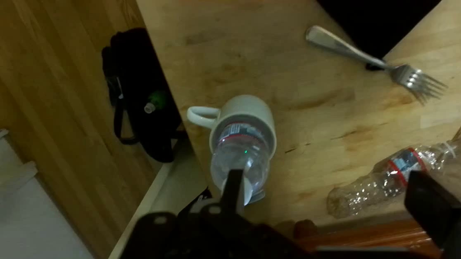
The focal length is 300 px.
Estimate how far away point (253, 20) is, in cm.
39.5
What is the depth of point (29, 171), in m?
1.446
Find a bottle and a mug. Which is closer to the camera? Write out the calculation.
Bottle: pixel (379, 186), depth: about 46.7 cm
Mug: pixel (246, 109), depth: about 35.4 cm
Depths: 35.4 < 46.7
Answer: mug
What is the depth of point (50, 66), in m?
1.272
